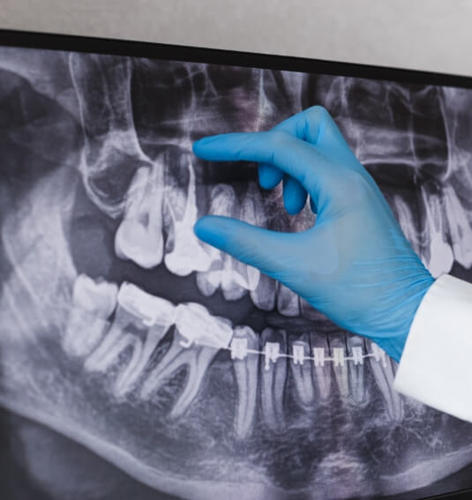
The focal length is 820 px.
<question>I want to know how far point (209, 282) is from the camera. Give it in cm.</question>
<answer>43.7 cm</answer>
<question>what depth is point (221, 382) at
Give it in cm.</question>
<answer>43.3 cm</answer>
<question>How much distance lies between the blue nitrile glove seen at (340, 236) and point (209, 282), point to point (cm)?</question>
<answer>7.3 cm</answer>
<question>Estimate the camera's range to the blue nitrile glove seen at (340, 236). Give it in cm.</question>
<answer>42.9 cm</answer>
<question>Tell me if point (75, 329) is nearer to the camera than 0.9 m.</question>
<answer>yep</answer>
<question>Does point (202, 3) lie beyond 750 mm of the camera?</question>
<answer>nope</answer>
